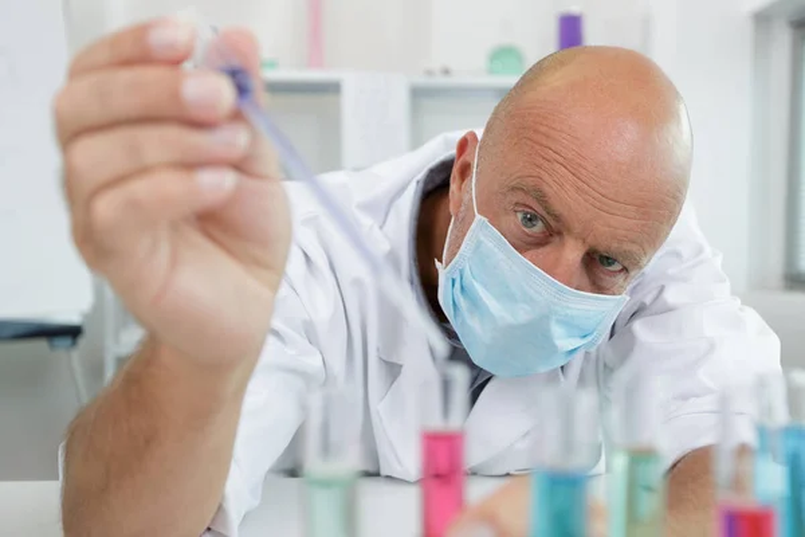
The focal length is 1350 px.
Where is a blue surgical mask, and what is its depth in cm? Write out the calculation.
Pixel: (515, 306)
Endpoints: (443, 258), (588, 349)
Span in the image = √((588 - 443)² + (349 - 258)²) = 171 px
Actual span ≈ 11.6 cm
Depth = focal length · actual span / span in the image = 1350 · 11.6 / 171 = 91.6 cm
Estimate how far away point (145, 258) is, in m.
0.592
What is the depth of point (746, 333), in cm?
100.2
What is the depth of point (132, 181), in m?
0.562
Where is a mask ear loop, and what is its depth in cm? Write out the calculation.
Pixel: (452, 219)
Endpoints: (439, 269), (479, 141)
Span in the image = √((479 - 439)² + (269 - 141)²) = 134 px
Actual span ≈ 9.6 cm
Depth = focal length · actual span / span in the image = 1350 · 9.6 / 134 = 96.7 cm
